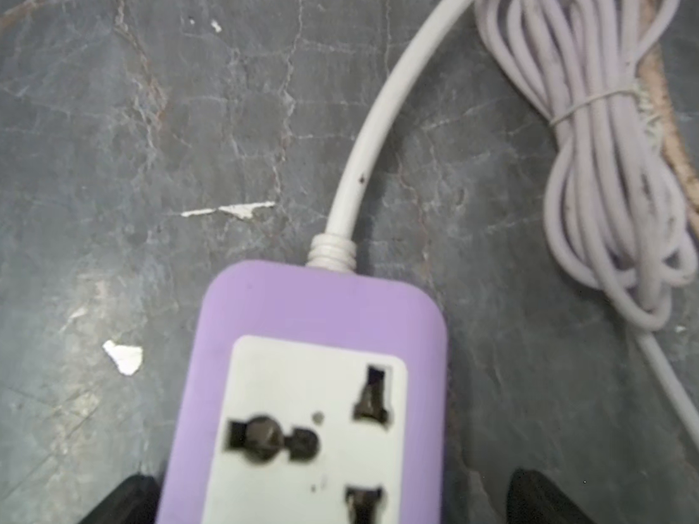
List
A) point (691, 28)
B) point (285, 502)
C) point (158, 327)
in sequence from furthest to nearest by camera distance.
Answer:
point (691, 28) > point (158, 327) > point (285, 502)

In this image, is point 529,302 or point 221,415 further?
point 529,302

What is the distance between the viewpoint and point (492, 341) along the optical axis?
0.385ft

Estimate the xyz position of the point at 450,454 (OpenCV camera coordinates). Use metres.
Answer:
(0.025, 0.045, 0.109)

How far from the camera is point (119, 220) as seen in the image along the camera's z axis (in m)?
0.11

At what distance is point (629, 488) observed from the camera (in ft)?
0.37

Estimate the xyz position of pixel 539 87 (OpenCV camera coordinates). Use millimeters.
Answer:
(55, -47, 124)

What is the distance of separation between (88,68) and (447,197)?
11.4 centimetres

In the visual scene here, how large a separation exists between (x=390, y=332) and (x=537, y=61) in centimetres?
9.3

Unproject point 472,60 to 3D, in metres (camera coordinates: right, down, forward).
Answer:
(0.040, -0.062, 0.141)

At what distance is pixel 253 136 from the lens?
0.12 m

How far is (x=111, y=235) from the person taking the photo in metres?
0.11

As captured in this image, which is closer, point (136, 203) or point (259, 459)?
point (259, 459)

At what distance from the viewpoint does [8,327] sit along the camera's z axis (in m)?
0.10

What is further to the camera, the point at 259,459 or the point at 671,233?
the point at 671,233

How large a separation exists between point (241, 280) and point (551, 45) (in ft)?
0.35

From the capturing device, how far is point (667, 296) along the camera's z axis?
116 mm

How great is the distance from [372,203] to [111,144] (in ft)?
0.25

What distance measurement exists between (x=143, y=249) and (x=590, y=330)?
125 millimetres

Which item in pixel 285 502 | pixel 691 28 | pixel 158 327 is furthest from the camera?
pixel 691 28

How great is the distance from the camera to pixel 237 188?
11.9 centimetres

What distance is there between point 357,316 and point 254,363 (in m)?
0.02

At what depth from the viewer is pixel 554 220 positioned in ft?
0.37
